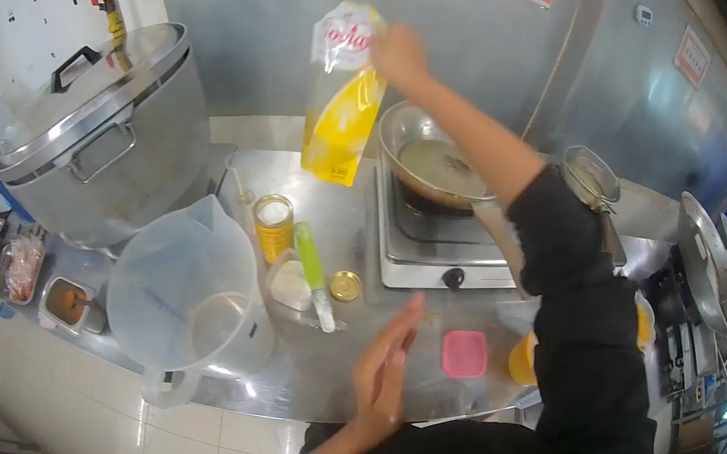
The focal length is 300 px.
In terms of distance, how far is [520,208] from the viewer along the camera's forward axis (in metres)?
0.235

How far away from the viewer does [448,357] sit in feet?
1.776

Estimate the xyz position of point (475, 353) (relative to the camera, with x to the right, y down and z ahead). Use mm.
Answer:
(236, 256, 545)

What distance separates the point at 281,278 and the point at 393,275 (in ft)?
0.689

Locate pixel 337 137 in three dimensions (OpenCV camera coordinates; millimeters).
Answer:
(-34, -123, 398)

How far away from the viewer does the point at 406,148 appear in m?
0.633

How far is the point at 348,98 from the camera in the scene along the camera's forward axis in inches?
14.92

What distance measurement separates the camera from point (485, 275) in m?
0.595

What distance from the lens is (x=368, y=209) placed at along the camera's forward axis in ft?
2.657

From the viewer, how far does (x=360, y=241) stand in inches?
31.00

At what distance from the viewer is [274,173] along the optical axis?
909mm

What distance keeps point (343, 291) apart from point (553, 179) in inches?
18.84

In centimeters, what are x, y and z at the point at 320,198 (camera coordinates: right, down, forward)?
(-13.2, -8.6, 90.9)

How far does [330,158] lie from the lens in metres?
0.416
